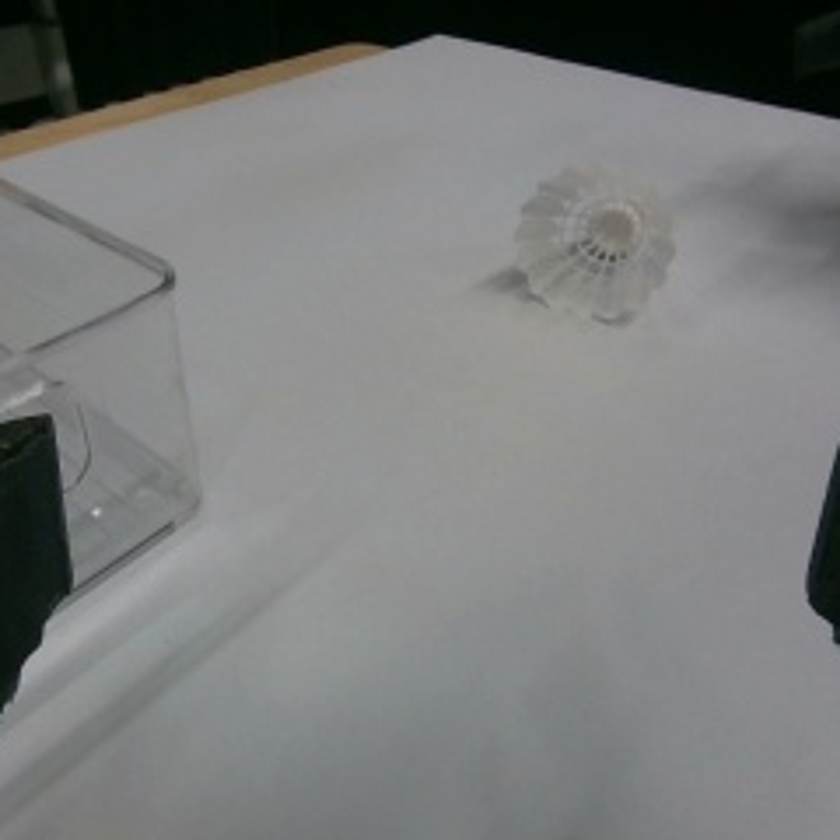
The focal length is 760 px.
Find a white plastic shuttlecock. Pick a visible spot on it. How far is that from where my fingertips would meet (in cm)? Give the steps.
Where the fingertips would meet: at (432, 471), depth: about 11.4 cm
White plastic shuttlecock: at (596, 250), depth: about 31.4 cm
Ahead = object depth - fingertip depth = 31.4 - 11.4 = 20.0 cm
Right of the fingertips: about 8.5 cm
Down from the fingertips: about -7.8 cm
Straight-line distance = sqrt(ahead^2 + right^2 + down^2) = sqrt(20.0^2 + 8.5^2 + (-7.8)^2) = 23.1 cm
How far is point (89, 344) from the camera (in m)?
0.168
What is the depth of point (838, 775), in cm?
17.3
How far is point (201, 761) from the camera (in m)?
0.171
